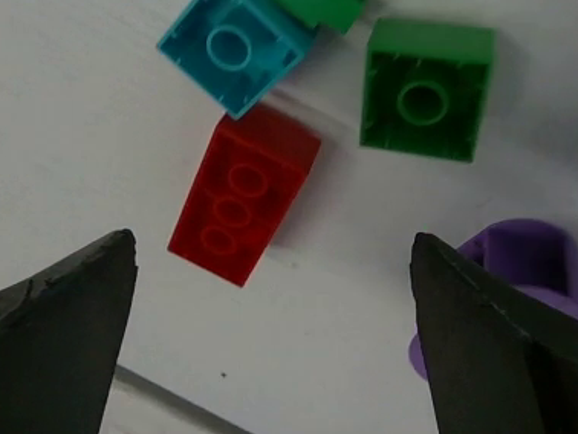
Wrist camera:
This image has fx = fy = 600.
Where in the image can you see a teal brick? [234, 52]
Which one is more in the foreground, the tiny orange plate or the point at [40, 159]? No tiny orange plate in this image
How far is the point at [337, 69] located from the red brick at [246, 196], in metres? Around 0.050 m
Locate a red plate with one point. Red plate not visible
